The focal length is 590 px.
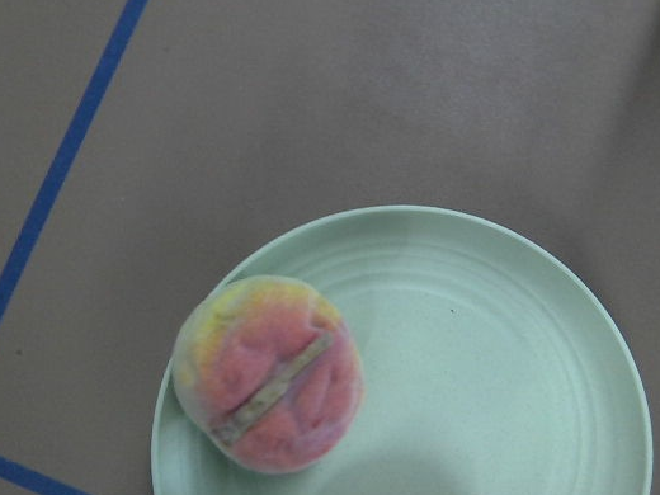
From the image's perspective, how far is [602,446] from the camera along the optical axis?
28.3 cm

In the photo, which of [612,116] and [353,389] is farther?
[612,116]

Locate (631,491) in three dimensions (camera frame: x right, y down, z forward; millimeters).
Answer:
(141, 114, 273)

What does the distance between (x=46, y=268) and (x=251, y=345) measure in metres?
0.145

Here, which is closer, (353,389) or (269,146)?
(353,389)

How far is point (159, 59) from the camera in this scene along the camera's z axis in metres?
0.312

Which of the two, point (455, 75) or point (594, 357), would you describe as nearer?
point (594, 357)

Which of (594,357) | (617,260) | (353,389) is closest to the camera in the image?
(353,389)

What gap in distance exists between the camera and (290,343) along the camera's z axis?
231mm

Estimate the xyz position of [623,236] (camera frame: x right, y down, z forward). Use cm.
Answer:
(15.4, -0.6, 30.7)

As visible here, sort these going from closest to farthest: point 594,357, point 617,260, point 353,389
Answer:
point 353,389, point 594,357, point 617,260

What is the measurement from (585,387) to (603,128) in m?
0.135

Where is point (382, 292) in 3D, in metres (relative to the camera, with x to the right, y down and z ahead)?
(0.027, 0.023, 0.299)

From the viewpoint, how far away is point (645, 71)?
1.021ft

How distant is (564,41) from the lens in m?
0.312

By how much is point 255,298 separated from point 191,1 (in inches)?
6.93

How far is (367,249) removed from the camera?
0.960 ft

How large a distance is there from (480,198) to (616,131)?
81 mm

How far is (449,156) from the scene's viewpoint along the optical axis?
309mm

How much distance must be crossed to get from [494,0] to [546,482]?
0.826 ft

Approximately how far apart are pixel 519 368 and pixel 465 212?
0.277ft

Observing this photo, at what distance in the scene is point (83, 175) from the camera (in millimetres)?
310

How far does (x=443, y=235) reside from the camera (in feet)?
0.953
